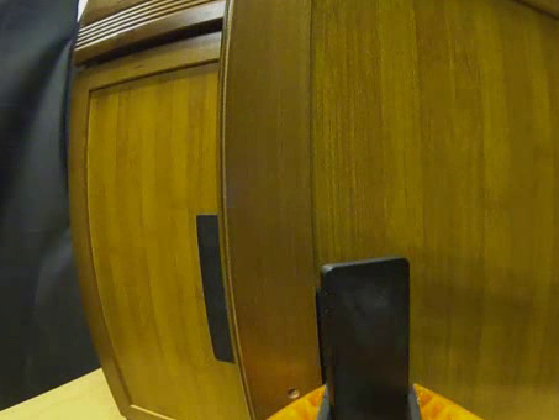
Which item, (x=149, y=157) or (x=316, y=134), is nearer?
(x=316, y=134)

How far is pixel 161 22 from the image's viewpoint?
378mm

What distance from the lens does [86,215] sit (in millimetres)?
453

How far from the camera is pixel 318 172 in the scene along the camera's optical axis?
165 millimetres

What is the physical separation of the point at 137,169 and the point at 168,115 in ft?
0.25

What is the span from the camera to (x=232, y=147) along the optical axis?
152mm

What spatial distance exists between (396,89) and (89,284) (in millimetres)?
459

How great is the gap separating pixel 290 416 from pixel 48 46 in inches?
53.09

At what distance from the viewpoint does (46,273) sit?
0.98 metres

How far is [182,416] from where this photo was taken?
1.498ft

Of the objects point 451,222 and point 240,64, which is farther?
point 451,222

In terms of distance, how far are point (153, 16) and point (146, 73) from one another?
7.6cm

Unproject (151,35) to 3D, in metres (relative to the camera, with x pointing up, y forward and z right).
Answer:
(0.214, 0.383, -0.151)

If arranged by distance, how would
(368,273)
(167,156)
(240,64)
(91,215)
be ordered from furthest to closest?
(91,215)
(167,156)
(240,64)
(368,273)

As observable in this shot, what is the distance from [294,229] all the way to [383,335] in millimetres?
61

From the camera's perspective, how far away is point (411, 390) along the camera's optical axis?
0.13 meters

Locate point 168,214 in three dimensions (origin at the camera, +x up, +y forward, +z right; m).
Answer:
(-0.005, 0.407, -0.118)

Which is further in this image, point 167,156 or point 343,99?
point 167,156

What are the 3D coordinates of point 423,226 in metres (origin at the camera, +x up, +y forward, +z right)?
(-0.009, 0.180, 0.069)

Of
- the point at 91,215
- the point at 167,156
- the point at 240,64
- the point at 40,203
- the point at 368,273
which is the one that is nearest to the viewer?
the point at 368,273

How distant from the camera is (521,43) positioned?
7.49 inches

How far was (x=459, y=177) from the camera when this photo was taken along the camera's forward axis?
7.26 inches

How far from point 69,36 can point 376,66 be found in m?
1.32
